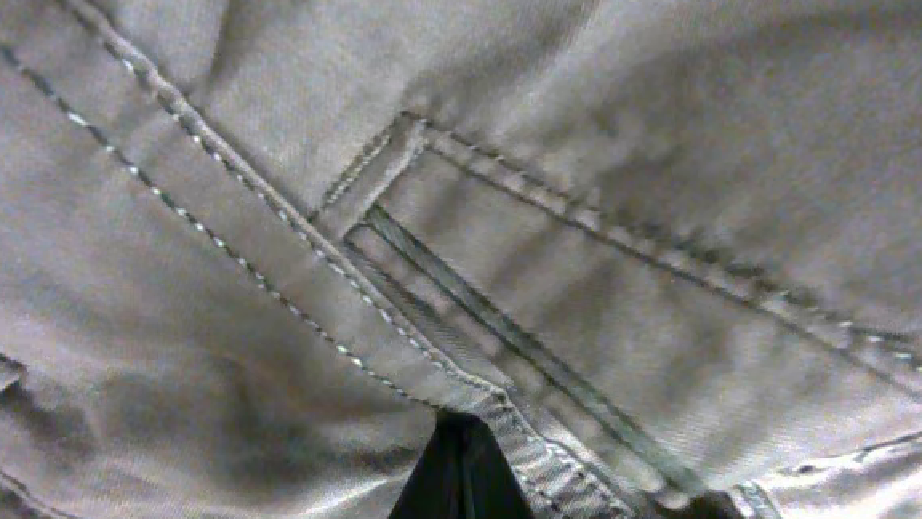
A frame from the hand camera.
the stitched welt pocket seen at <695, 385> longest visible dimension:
8.7 cm
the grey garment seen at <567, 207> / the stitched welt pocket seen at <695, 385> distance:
3.4 cm
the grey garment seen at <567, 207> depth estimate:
7.4 cm
